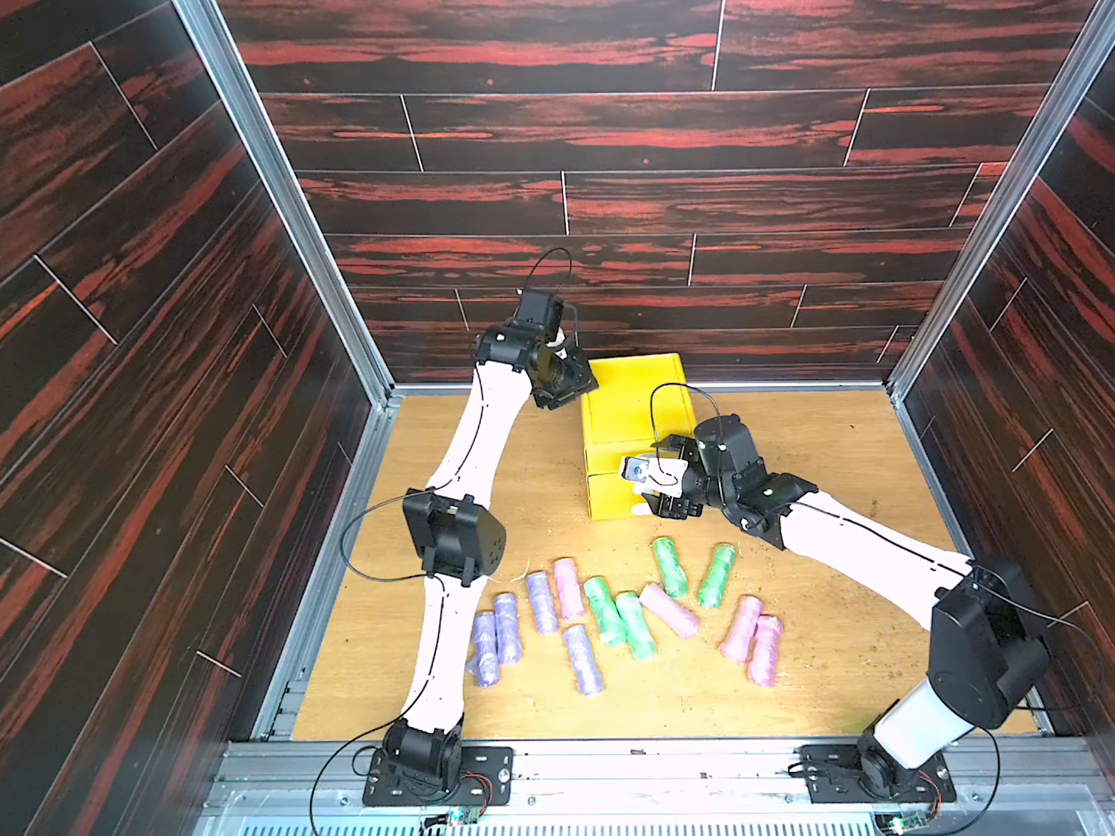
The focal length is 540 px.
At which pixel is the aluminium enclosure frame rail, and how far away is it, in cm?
(1041, 782), 74.5 cm
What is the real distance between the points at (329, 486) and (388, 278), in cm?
41.9
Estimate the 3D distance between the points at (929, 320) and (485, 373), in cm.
91.8
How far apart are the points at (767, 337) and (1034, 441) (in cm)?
50.5
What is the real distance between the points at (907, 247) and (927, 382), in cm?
32.6
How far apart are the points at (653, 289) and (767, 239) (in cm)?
22.4
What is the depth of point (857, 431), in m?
1.153
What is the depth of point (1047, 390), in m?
0.827
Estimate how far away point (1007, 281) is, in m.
0.920
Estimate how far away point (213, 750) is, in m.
0.749
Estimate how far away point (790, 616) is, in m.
0.900
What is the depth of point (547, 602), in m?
0.895
